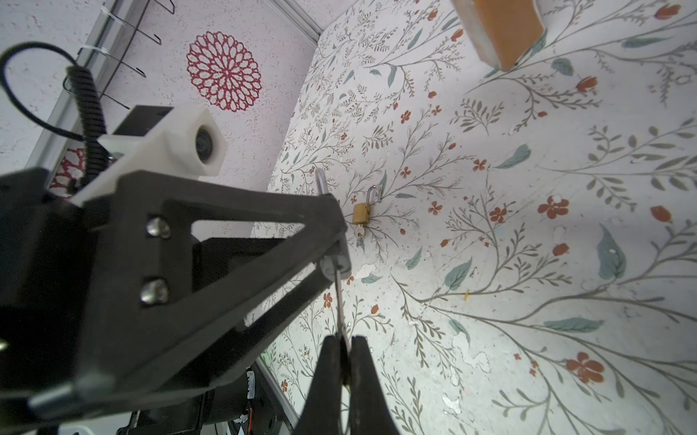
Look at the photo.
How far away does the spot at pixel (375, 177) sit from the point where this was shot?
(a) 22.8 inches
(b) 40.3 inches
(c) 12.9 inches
(c) 12.9 inches
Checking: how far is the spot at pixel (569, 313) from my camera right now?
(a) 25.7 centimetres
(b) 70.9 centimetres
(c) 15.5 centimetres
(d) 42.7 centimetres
(c) 15.5 centimetres
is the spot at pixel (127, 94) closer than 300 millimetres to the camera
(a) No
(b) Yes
(a) No
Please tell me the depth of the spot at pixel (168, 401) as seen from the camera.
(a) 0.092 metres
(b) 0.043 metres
(a) 0.092 metres
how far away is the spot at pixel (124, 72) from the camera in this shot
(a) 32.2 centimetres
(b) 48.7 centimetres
(b) 48.7 centimetres
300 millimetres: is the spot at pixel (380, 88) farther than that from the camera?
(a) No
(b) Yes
(b) Yes
